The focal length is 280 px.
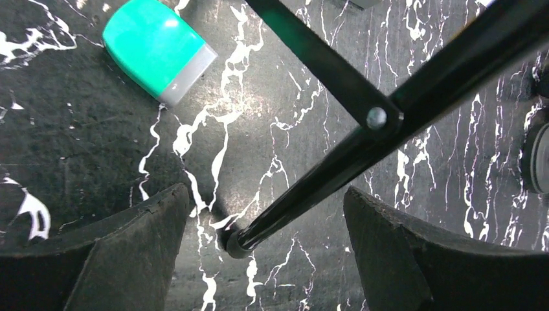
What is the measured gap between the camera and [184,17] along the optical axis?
6.96 inches

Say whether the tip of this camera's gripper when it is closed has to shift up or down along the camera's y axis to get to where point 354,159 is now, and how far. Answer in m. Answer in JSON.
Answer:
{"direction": "up", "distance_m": 0.017}

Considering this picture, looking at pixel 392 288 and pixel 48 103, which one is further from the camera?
pixel 48 103

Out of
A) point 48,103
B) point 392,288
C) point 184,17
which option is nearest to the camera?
point 392,288

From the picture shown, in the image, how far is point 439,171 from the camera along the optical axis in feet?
1.053

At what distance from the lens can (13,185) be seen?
144 millimetres

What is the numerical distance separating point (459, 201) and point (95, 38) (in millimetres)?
402

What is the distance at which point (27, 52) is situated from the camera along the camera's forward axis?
0.466ft

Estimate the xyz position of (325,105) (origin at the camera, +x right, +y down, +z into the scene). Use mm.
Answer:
(47, -44, 235)

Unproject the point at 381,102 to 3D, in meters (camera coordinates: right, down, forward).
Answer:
(0.028, -0.014, 0.070)

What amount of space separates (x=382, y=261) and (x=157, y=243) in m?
0.084

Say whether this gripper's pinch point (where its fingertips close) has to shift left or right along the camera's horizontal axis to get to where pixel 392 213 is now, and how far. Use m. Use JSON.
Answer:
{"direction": "right", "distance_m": 0.047}

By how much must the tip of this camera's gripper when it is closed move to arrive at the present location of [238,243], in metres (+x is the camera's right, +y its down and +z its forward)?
(-0.018, 0.038, 0.033)

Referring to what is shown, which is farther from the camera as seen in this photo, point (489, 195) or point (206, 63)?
point (489, 195)

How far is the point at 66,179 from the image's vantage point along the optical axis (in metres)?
0.154

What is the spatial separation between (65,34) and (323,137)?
185 millimetres

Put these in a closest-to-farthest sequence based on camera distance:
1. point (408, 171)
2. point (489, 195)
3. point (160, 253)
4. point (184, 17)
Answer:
1. point (160, 253)
2. point (184, 17)
3. point (408, 171)
4. point (489, 195)

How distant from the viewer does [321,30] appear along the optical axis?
0.227 meters

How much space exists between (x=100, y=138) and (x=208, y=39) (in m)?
0.092

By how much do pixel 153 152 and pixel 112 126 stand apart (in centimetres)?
2.7

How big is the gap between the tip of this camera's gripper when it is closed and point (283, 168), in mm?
73

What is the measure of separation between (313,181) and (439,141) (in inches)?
10.91

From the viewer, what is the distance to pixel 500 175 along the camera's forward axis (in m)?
0.390

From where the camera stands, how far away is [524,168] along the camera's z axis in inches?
16.45

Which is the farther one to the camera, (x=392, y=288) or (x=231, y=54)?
(x=231, y=54)

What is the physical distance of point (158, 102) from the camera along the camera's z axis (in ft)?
0.569

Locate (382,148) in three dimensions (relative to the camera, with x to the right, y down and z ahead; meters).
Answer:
(0.032, -0.003, 0.079)
